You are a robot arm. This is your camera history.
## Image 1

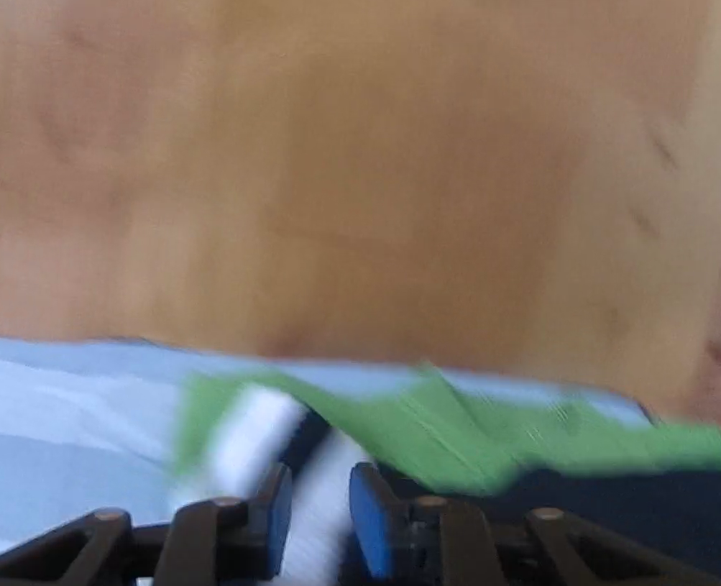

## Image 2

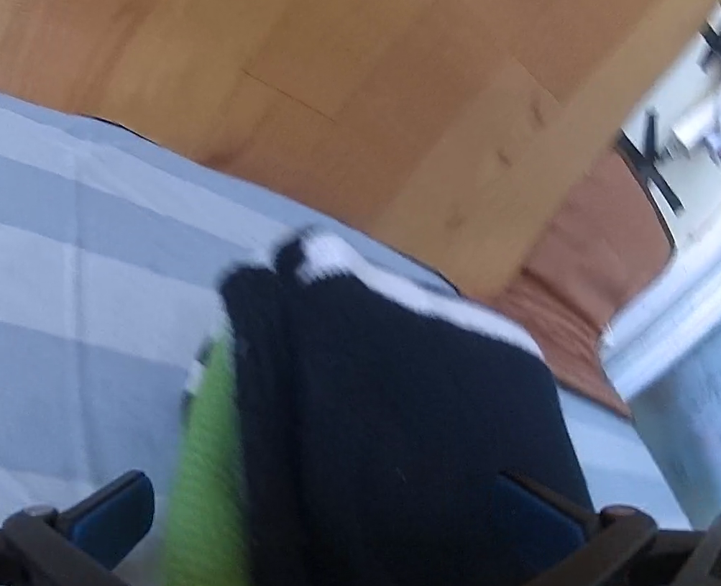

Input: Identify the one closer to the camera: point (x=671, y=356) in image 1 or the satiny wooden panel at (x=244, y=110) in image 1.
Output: satiny wooden panel at (x=244, y=110) in image 1
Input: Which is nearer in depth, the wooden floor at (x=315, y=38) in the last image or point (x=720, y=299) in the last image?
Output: wooden floor at (x=315, y=38) in the last image
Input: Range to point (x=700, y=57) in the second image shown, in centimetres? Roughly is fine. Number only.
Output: 48
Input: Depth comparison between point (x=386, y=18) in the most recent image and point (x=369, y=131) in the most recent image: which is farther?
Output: point (x=369, y=131) in the most recent image
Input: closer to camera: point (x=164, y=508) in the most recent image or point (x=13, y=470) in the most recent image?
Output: point (x=13, y=470) in the most recent image
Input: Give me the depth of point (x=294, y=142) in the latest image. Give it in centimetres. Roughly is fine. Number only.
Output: 41
